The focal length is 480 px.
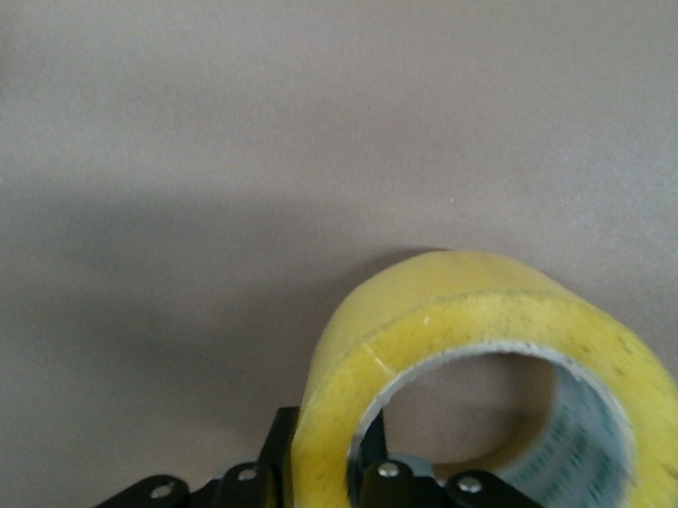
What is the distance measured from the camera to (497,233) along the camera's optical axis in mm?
189

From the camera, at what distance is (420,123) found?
0.190m

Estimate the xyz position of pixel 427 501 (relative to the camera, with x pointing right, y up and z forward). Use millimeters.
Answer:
(21, -58, 111)

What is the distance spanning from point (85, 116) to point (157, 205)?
4.8 centimetres

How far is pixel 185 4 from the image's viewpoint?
0.196 m

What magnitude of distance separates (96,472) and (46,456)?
0.079ft

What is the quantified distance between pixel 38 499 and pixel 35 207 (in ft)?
0.428

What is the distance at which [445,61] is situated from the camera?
0.187 metres

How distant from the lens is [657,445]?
12.2cm

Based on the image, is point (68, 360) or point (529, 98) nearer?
point (529, 98)

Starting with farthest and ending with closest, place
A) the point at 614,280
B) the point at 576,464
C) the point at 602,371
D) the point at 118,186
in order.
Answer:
1. the point at 118,186
2. the point at 614,280
3. the point at 576,464
4. the point at 602,371

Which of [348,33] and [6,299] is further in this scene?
[6,299]

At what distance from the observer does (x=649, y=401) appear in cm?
11.9

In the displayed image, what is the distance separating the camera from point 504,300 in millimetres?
115

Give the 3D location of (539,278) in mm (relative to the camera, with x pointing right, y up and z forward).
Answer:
(62, -7, 145)

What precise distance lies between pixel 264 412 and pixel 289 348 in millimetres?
30

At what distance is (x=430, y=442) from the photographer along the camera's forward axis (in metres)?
0.190
